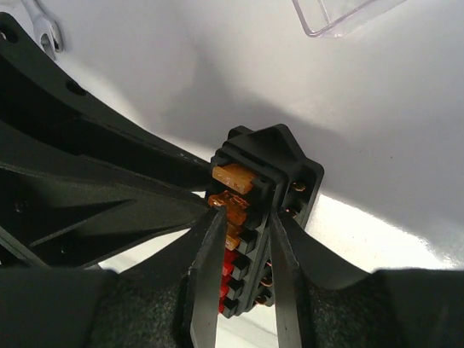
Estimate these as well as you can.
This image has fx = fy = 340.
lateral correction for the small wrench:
left
